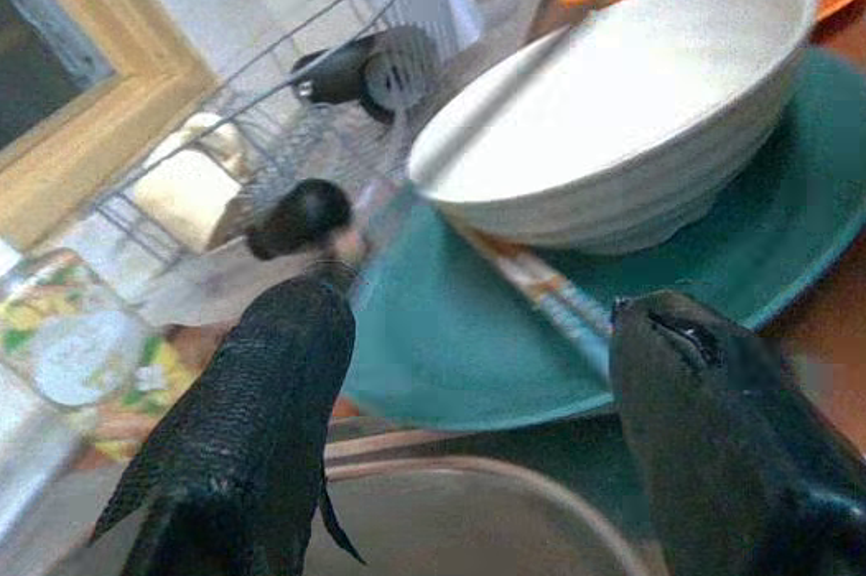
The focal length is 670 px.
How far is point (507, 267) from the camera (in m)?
0.256
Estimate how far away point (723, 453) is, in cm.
6.8
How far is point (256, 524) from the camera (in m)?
0.061
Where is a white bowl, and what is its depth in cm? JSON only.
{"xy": [549, 158], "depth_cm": 32.9}
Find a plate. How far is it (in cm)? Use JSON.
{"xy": [453, 356], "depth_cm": 26.1}
